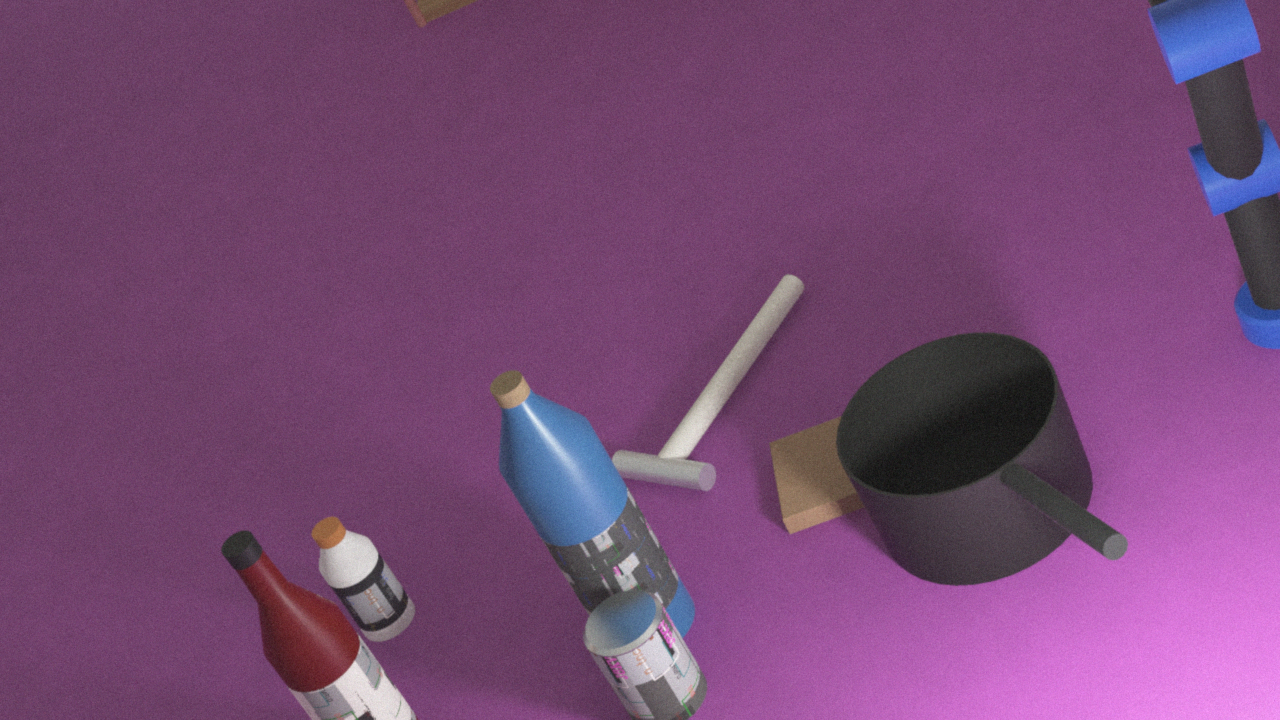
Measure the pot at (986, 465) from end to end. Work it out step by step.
Real size ≈ 19.0 cm
Opposite edges: (870, 515), (1076, 428)
Apparent size = √((1076 − 870)² + (515 − 428)²) = 224 px
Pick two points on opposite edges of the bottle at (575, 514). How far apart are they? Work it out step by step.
Real size ≈ 8.5 cm
Opposite edges: (540, 535), (625, 486)
Apparent size = √((625 − 540)² + (535 − 486)²) = 98 px
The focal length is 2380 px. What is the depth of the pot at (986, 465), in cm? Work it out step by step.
Depth = focal length × real size ÷ apparent size = 2380 × 19.0 ÷ 224 = 201.9 cm
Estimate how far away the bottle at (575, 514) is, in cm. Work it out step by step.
Depth = focal length × real size ÷ apparent size = 2380 × 8.5 ÷ 98 = 206.4 cm
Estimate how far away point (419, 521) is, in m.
2.43
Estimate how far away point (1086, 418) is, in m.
2.14
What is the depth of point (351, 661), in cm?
206.6
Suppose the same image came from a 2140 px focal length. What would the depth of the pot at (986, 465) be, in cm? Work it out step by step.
Depth = focal length × real size ÷ apparent size = 2140 × 19.0 ÷ 224 = 181.5 cm
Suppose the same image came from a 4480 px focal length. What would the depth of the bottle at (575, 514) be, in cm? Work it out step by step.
Depth = focal length × real size ÷ apparent size = 4480 × 8.5 ÷ 98 = 388.6 cm
